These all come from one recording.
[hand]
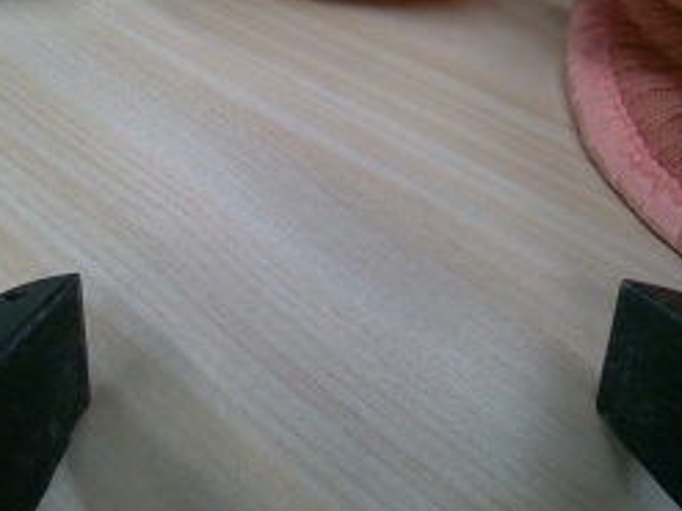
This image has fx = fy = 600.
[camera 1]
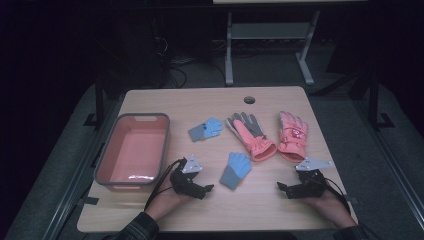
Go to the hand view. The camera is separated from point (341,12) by 0.145 m.
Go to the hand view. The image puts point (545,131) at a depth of 0.131 m.
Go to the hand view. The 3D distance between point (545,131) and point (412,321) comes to 0.054 m.
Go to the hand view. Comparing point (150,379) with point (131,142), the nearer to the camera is point (150,379).
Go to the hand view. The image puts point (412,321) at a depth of 0.108 m.
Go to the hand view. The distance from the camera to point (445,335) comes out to 0.107 m.
